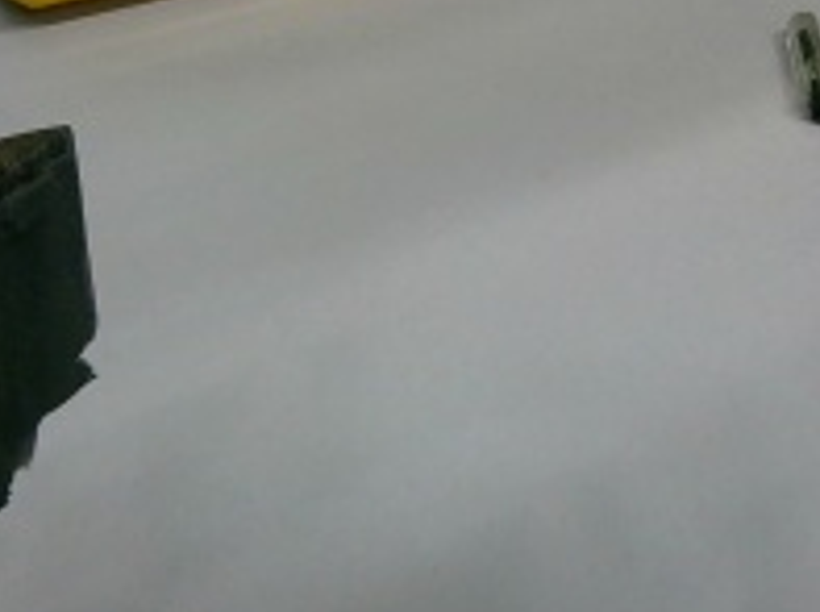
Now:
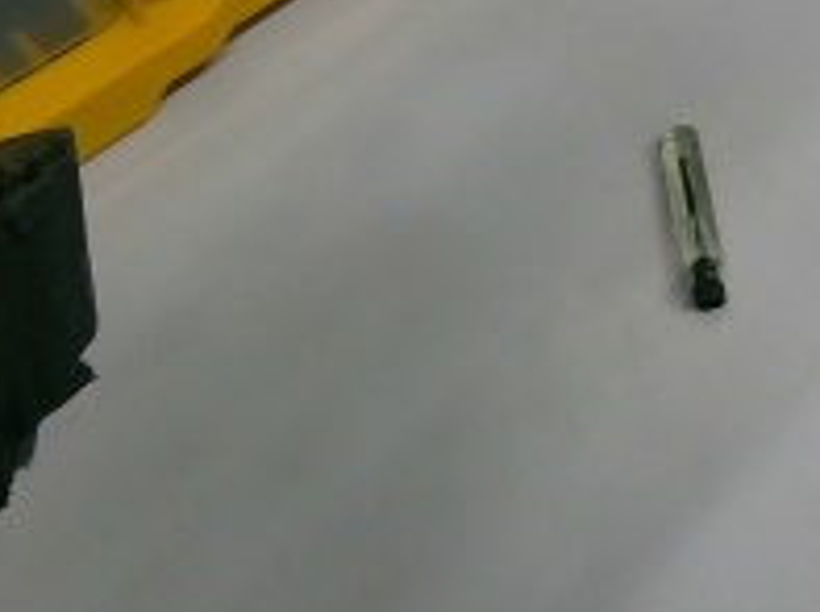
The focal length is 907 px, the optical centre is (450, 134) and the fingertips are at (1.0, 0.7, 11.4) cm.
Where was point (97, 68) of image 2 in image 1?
out of view
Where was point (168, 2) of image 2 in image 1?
out of view
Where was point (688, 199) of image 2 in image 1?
[806, 54]
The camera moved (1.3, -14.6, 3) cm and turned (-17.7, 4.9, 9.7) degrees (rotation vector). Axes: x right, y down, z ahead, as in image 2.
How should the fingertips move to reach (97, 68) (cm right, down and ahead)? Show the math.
Match in image 1: out of view, so can't triangulate
Estimated depth ≈ 23.4 cm
Right of the camera = (x − centre x) × depth ÷ focal length = (97 − 450) × 23.4 ÷ 907 = -9.1 cm
Down from the camera = (y − centre y) × depth ÷ focal length = (68 − 134) × 23.4 ÷ 907 = -1.7 cm
Offset = (right, down, depth) − fingertips = (-9.1, -1.7, 23.4) − (1.0, 0.7, 11.4) = (-10.1, -2.4, 12.0) cm
Would the fingertips close on that exact spot? no
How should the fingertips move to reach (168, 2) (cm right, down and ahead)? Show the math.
Match in image 1: out of view, so can't triangulate
Estimated depth ≈ 24.7 cm
Right of the camera = (x − centre x) × depth ÷ focal length = (168 − 450) × 24.7 ÷ 907 = -7.7 cm
Down from the camera = (y − centre y) × depth ÷ focal length = (2 − 134) × 24.7 ÷ 907 = -3.6 cm
Offset = (right, down, depth) − fingertips = (-7.7, -3.6, 24.7) − (1.0, 0.7, 11.4) = (-8.7, -4.3, 13.3) cm
Would the fingertips close on that exact spot? no
